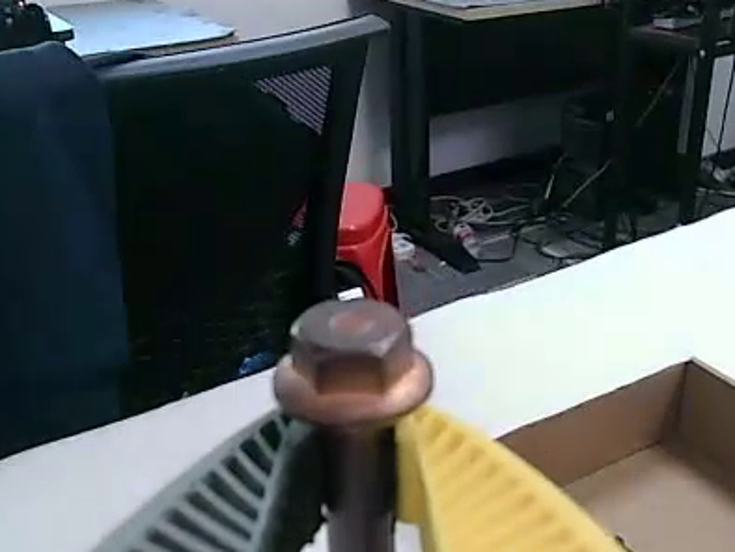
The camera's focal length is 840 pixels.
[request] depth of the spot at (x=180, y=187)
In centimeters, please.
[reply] Around 62.5 cm.
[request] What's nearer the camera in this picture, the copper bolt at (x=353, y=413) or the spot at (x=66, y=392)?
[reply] The copper bolt at (x=353, y=413).
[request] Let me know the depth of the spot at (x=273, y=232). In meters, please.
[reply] Around 0.746 m.
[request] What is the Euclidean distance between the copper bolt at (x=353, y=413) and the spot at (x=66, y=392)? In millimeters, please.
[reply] Around 487 mm.
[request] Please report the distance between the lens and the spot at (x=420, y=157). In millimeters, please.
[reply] Around 2695 mm.
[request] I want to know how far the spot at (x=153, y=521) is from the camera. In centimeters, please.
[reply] Around 9.8 cm.
